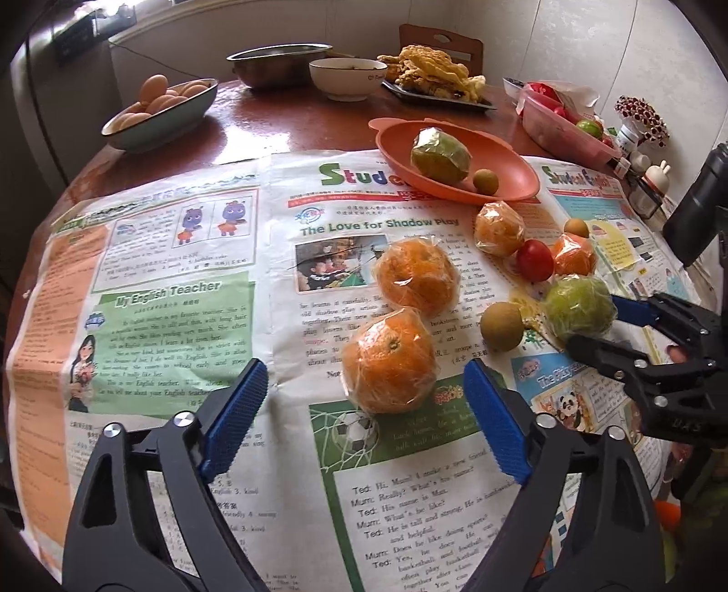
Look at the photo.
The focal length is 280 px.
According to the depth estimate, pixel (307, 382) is 12.5 cm from the camera.
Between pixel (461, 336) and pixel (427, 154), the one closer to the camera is pixel (461, 336).
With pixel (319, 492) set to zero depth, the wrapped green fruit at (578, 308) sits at 3.0 cm.
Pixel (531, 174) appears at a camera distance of 22.0 cm.
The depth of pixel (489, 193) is 21.5 cm.
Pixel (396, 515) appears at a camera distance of 9.4 cm.
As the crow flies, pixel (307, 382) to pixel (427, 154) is 18.2 cm.
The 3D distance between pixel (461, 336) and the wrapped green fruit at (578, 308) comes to 7.5 cm.
